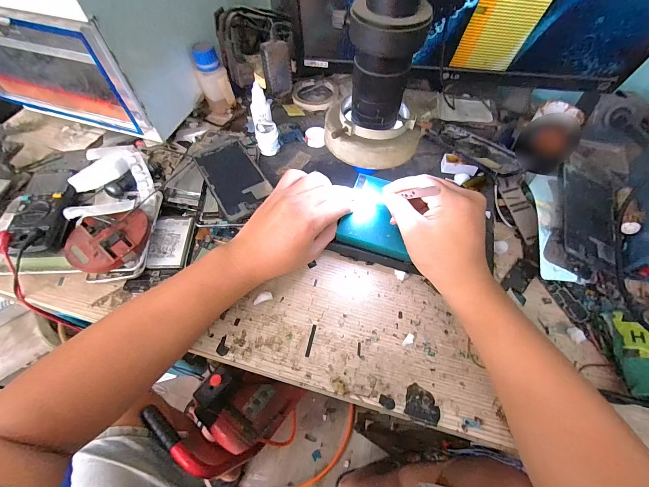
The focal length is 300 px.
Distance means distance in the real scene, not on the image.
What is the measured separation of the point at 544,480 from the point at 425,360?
12.6 cm

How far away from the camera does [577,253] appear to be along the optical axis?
1.126 feet

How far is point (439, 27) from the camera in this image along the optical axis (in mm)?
418

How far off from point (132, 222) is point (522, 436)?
1.553 ft

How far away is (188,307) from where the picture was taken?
0.975 ft

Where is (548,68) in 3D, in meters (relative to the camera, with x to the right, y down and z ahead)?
(0.338, -0.264, 0.446)

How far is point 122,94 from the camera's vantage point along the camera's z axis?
39.3 centimetres

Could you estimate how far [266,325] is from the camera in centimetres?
34.2

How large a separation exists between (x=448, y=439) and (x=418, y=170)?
616 mm

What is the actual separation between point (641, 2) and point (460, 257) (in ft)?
1.370

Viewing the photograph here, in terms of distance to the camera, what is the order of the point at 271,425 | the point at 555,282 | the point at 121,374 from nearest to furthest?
the point at 121,374 < the point at 555,282 < the point at 271,425

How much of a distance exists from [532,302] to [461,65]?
1.194 feet

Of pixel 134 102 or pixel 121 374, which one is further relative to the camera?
pixel 134 102

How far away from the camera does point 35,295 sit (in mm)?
359

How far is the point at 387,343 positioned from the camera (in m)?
0.332

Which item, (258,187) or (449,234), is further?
(258,187)

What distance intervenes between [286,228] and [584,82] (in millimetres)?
526

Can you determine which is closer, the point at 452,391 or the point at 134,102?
the point at 452,391

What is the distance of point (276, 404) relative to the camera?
0.729 metres

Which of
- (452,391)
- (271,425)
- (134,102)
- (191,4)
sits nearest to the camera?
(452,391)

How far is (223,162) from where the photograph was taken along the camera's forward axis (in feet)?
1.399

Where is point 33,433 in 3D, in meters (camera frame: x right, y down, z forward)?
(-0.227, 0.147, 0.230)

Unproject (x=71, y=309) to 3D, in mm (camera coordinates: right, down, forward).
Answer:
(-306, 80, 358)
